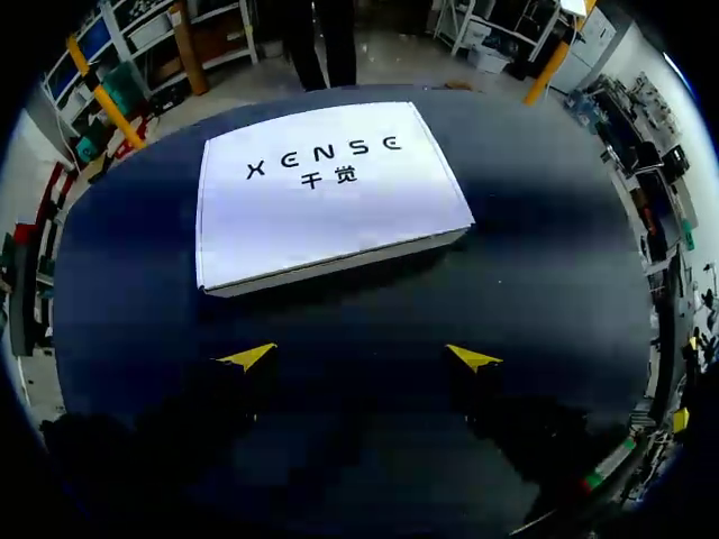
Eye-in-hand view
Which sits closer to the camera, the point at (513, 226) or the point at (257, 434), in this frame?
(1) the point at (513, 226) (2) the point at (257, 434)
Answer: 2
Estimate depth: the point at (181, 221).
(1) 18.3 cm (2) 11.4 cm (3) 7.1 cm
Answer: 1
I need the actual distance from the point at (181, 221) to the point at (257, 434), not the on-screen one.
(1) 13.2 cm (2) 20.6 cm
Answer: 2
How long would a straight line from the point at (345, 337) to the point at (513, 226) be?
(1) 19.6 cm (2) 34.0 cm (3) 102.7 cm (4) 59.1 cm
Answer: 1
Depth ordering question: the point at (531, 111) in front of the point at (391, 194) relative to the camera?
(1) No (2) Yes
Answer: 1
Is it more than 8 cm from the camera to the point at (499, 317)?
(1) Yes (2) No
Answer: 1
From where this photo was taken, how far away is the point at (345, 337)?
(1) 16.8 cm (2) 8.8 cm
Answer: 1
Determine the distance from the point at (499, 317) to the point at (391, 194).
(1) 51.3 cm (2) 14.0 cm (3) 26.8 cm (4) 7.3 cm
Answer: 2
